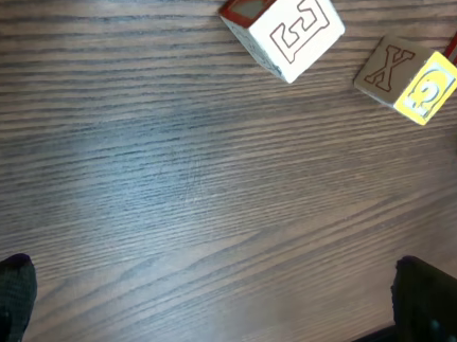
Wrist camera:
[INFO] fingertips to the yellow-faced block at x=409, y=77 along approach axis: 8.4 cm
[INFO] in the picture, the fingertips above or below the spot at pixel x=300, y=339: above
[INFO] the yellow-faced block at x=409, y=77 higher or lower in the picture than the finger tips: higher
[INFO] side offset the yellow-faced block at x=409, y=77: right: 9.2 cm
